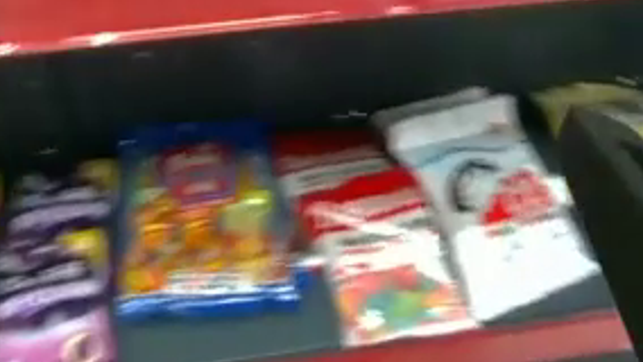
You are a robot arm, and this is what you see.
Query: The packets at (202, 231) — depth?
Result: ~70.2 cm
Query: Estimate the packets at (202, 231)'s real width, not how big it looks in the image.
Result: ~17.2 cm
